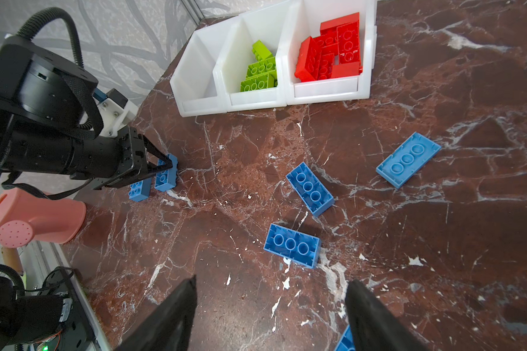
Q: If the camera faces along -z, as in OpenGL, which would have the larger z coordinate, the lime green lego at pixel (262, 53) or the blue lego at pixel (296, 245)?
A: the blue lego
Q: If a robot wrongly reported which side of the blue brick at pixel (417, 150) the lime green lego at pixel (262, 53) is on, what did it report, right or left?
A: right
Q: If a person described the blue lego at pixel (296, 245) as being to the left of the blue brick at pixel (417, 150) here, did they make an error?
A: no
